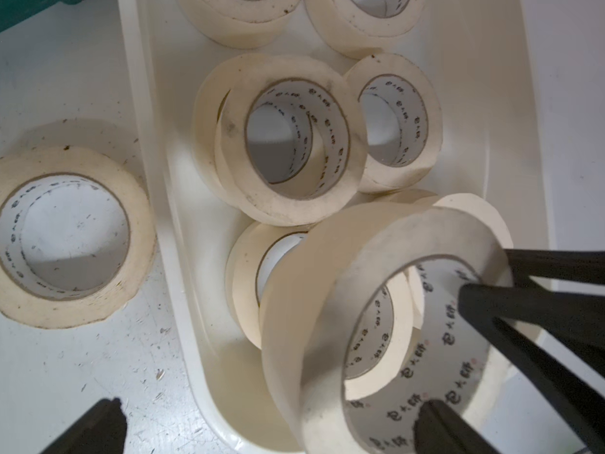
How far ahead of the fingertips is the art tape roll @ 28,175, measured along the gripper's pointing direction in millimetres? No need to be exact.

I'd say 141 mm.

Tell me whether the art tape roll @ 28,175 is left or right of the end effector.

My answer: left.

Relative to the claw's center line in the wrist camera, how far up or down is the art tape roll @ 28,175 in millimetres? No need to be exact.

Move 24 mm up.

